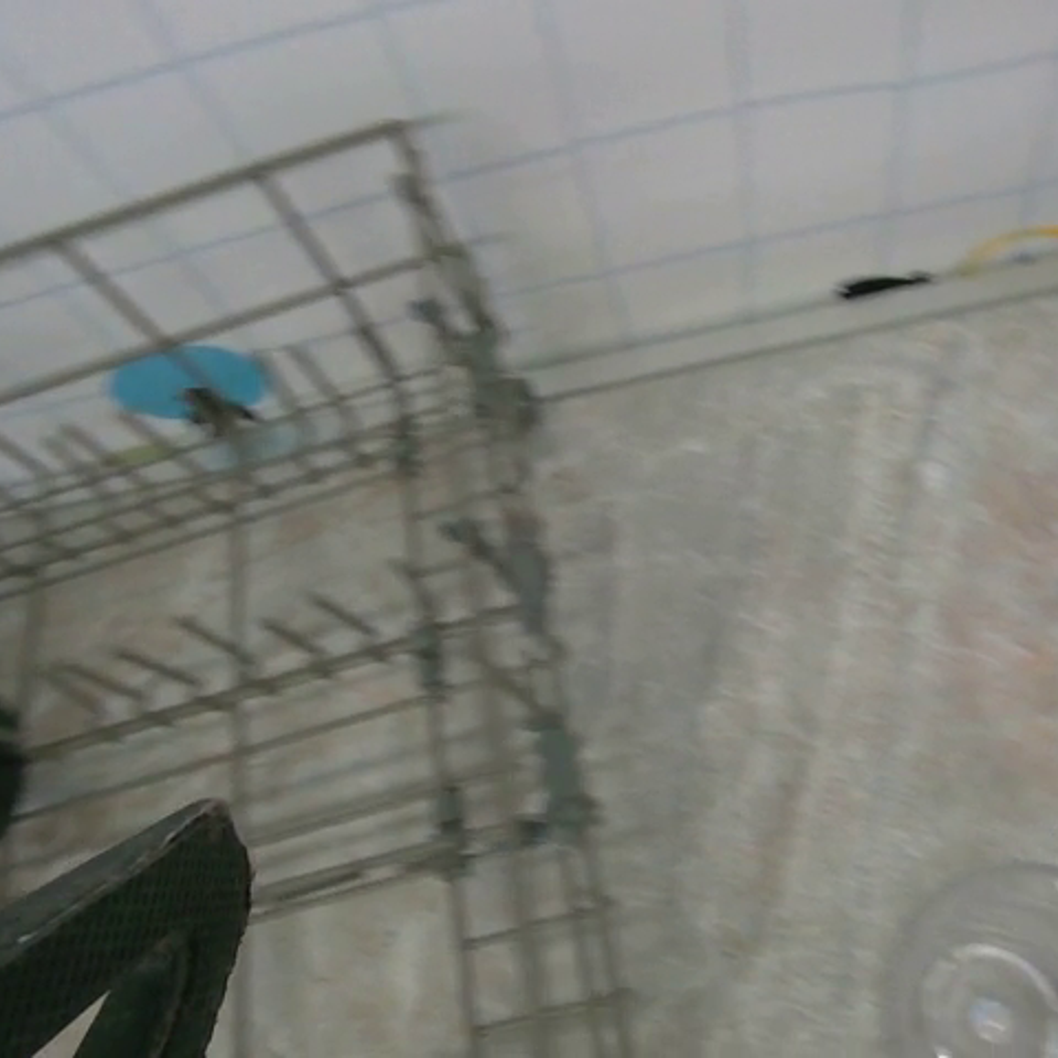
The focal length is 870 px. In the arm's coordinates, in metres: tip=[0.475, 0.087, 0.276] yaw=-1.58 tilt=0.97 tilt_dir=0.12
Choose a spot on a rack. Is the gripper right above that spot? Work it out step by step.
Rack: pixel (417, 428)
Where the gripper would land: (791, 957)
Error right in the image: about -0.176 m
Error up in the image: about 0.254 m
Image right, in the arm's axes = (cos(yaw), sin(yaw)) = (cos(-1.58), sin(-1.58)) = (-0.009, -1.000)
Image up, in the arm's axes = (-sin(yaw), cos(yaw)) = (1.000, -0.009)
Move = error right * image right + error up * image up = -0.176 * (-0.009, -1.000) + 0.254 * (1.000, -0.009) = (0.256, 0.174) m
Goal = tip + move = (0.475, 0.087) + (0.256, 0.174) = (0.731, 0.261) m
Distance to move = sqrt(0.256^2 + 0.174^2) = 0.310 m
Lined up (within 0.02 m)? 0.310 >= 0.02, so no
